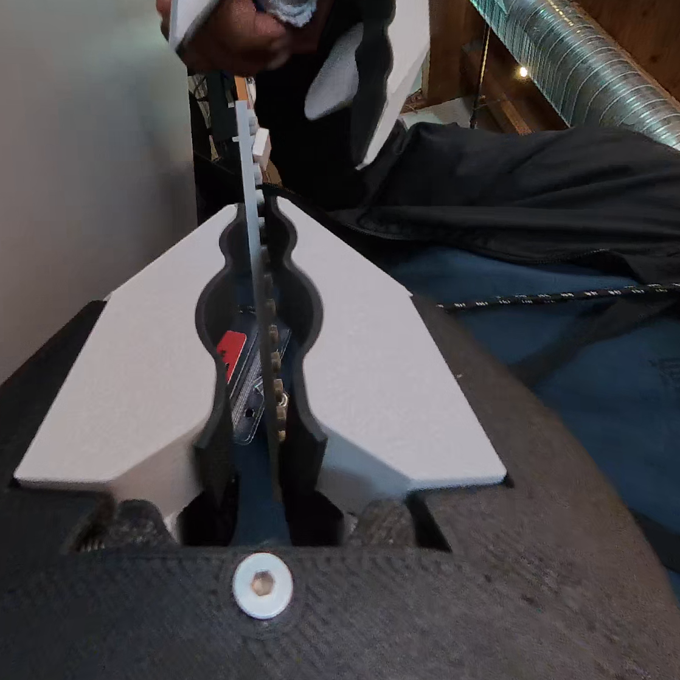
The distance between the lens and the ribbed silver ventilation duct at column 574, row 50 is two thousand seven hundred seventy-eight millimetres.
The ribbed silver ventilation duct at column 574, row 50 and the grey plate at column 249, row 171 sit about three thousand three hundred seventy-eight millimetres from each other.
The estimated depth of the grey plate at column 249, row 171 from the camera is one hundred thirty millimetres.
Out of the spot at column 659, row 46 and the spot at column 284, row 423, closest to the camera is the spot at column 284, row 423.
The camera sees the spot at column 22, row 185 at a depth of one hundred twenty-eight millimetres.
Depth comparison of the spot at column 255, row 283 and the spot at column 555, row 382: the farther is the spot at column 555, row 382.
Of the spot at column 463, row 207 and the spot at column 272, row 357, the one nearer the lens is the spot at column 272, row 357.
